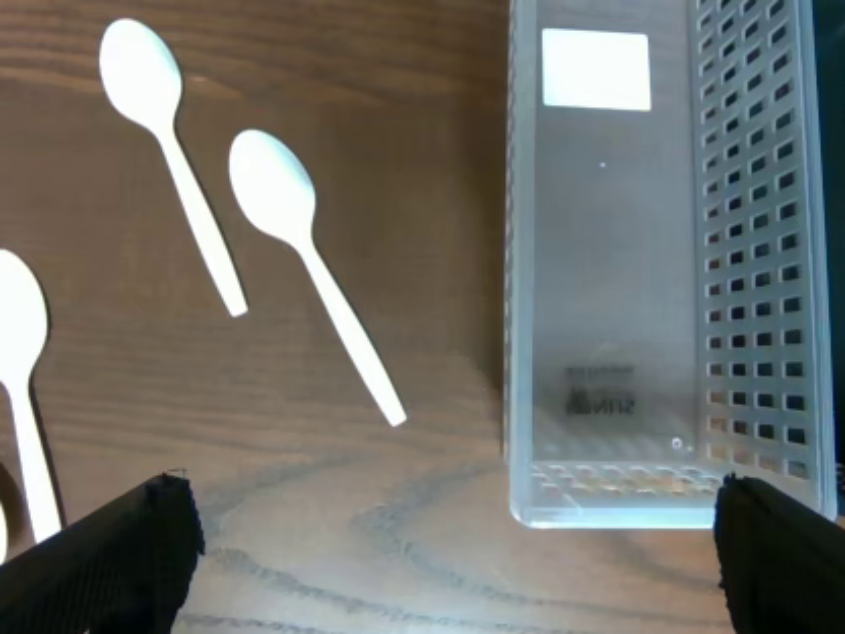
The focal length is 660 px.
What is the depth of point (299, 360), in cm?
32.8
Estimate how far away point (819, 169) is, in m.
0.269
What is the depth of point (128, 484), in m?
0.313
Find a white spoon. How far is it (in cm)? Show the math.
Pixel: (267, 169)
Endpoints: (244, 132), (390, 422)
Size in pixels = √((390 − 244)² + (422 − 132)²) = 325 px
Physical size ≈ 16.6 cm
Depth = focal length × physical size / size in pixels = 660 × 16.6 / 325 = 33.7 cm
